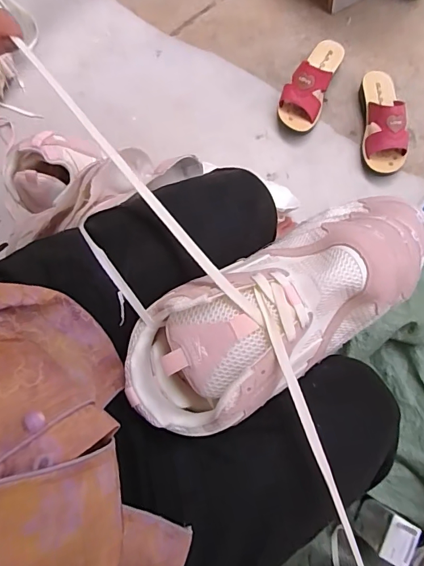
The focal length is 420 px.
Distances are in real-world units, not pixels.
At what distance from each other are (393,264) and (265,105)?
647mm

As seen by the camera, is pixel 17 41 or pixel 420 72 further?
pixel 420 72

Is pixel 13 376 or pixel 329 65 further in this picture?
pixel 329 65

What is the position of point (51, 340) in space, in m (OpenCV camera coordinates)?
(-0.125, 0.045, 0.331)

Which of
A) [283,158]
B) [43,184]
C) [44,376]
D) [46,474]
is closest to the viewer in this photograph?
[46,474]

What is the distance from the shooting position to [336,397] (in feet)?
1.196

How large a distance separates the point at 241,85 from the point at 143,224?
2.195 feet

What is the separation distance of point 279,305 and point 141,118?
0.718 metres

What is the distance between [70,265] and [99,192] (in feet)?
0.587

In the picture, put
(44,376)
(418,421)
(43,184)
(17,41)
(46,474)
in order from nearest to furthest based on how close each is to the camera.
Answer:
1. (46,474)
2. (44,376)
3. (17,41)
4. (43,184)
5. (418,421)

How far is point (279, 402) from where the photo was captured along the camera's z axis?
1.206 ft

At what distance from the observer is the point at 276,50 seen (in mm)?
921

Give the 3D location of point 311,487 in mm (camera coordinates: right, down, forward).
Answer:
(81, 166, 347)

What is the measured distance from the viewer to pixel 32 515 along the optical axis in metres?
0.214

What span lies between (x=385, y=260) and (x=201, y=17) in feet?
2.853

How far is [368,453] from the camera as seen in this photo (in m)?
0.365

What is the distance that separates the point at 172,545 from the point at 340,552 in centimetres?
46.9

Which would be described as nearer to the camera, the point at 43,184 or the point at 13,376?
the point at 13,376

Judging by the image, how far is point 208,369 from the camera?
0.330 meters

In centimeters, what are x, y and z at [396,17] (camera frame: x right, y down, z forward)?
(41.1, -59.2, 92.5)

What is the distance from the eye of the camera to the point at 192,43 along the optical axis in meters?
0.945

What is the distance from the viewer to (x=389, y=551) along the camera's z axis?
1.822ft

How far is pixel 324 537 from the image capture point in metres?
0.649
